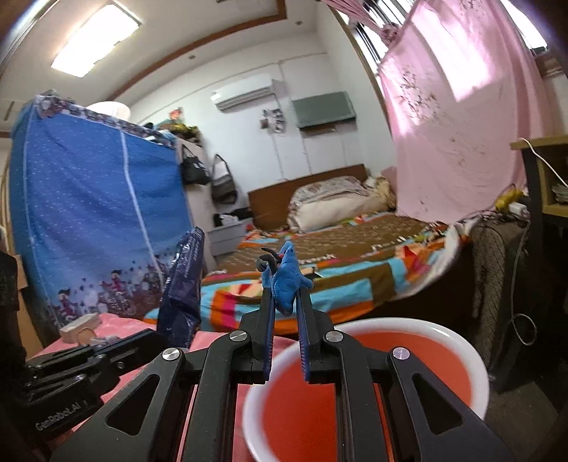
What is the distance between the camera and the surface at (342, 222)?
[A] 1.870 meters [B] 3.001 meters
A

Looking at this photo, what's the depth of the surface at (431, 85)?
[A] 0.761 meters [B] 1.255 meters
A

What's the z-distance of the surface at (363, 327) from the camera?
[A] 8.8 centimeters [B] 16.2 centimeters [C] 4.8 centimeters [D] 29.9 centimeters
D

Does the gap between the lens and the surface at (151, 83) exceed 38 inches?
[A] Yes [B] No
A

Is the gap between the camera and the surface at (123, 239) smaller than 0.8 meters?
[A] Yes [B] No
B

